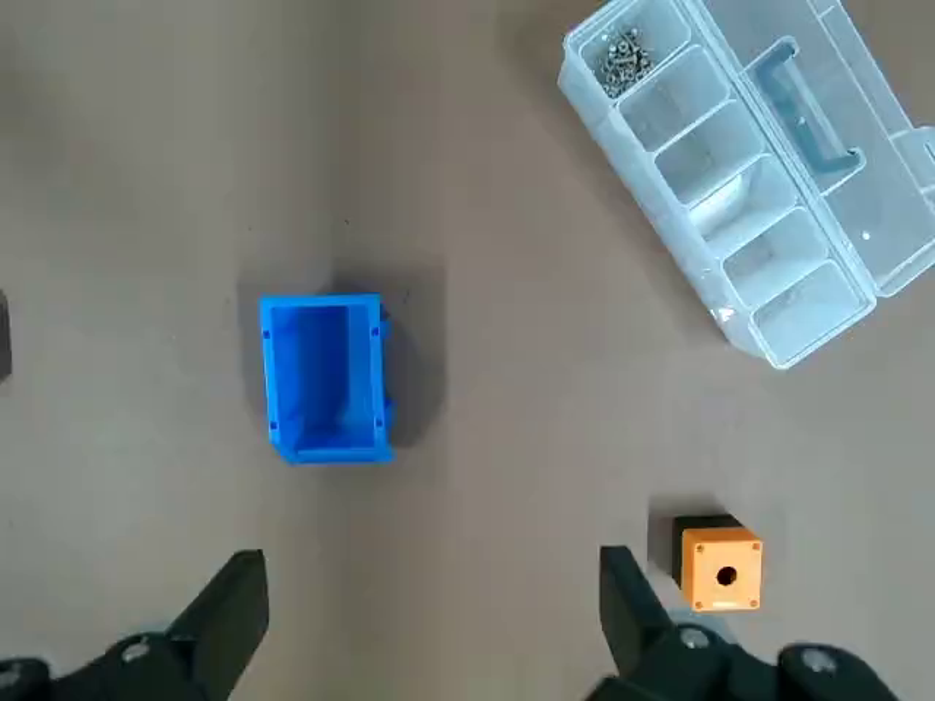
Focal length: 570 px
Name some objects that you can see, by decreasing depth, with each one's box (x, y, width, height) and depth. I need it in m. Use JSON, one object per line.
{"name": "blue plastic box", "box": [260, 294, 133, 169], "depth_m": 0.620}
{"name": "orange and black block", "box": [672, 514, 91, 98], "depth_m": 0.582}
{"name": "clear plastic organizer box", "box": [560, 0, 375, 368], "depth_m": 0.491}

